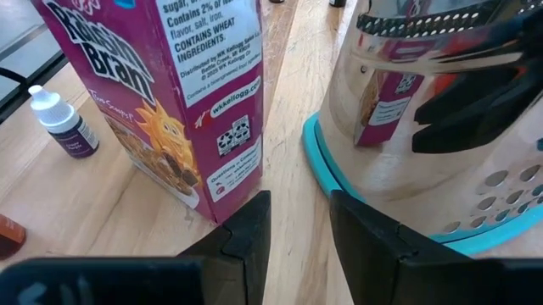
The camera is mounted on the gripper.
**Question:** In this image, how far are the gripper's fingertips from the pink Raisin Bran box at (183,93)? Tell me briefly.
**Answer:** I estimate 5.9 centimeters.

